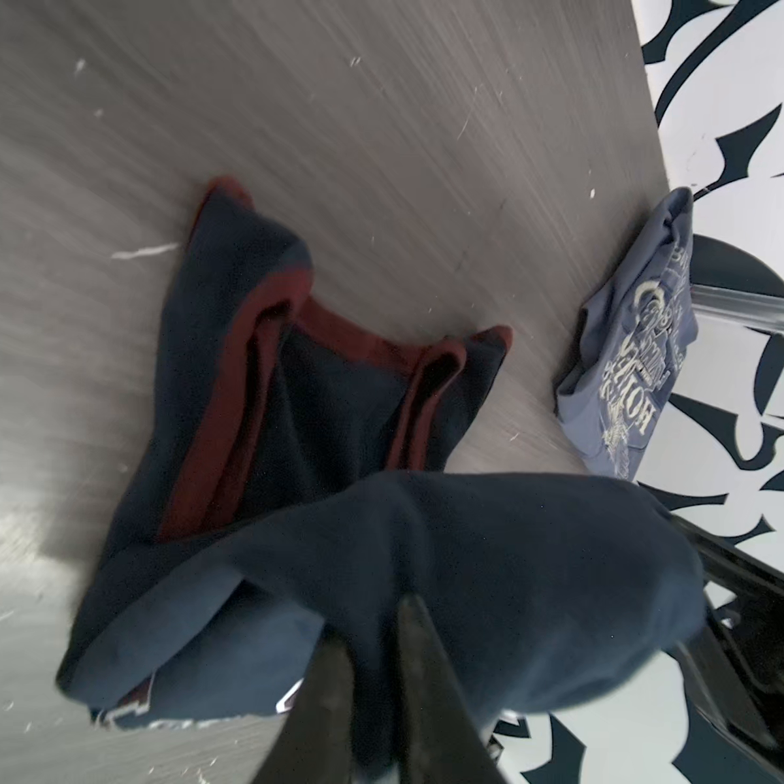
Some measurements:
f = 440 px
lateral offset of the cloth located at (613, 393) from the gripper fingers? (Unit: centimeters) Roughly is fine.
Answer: Right by 26 cm
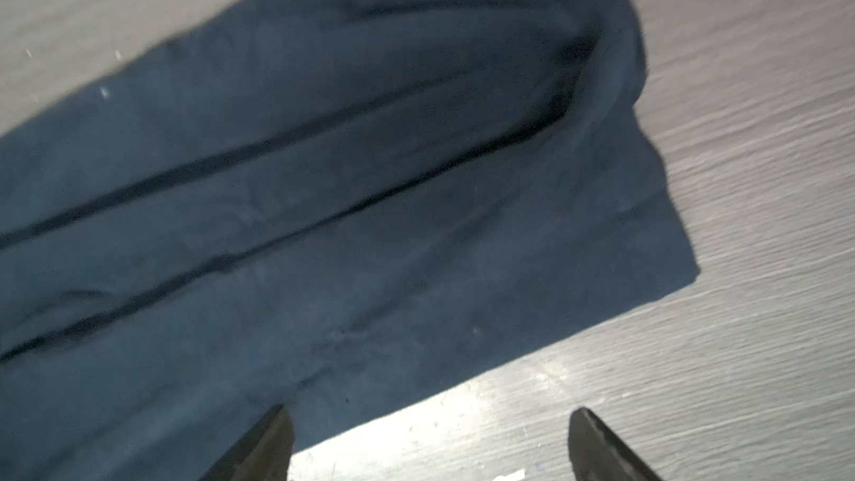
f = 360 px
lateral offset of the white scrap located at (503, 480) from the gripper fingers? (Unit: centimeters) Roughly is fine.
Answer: Right by 4 cm
